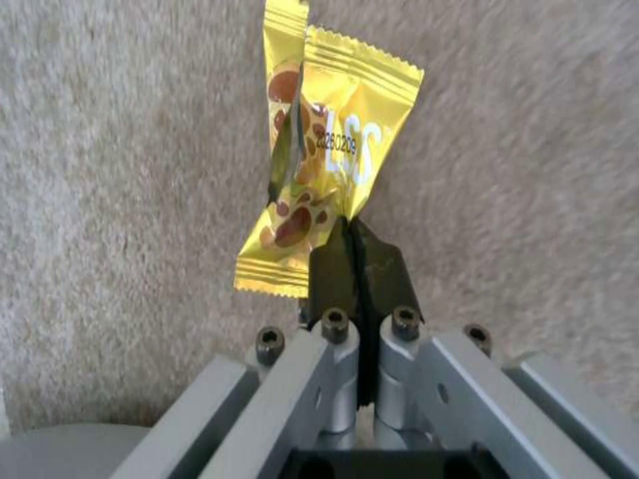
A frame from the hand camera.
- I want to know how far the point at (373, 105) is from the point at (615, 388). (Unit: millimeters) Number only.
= 141
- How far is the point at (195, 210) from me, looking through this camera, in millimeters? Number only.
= 169
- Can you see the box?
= no
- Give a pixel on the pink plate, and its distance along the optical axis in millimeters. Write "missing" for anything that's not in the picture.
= missing
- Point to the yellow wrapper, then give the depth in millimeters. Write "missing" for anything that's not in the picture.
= (319, 160), 132 millimetres
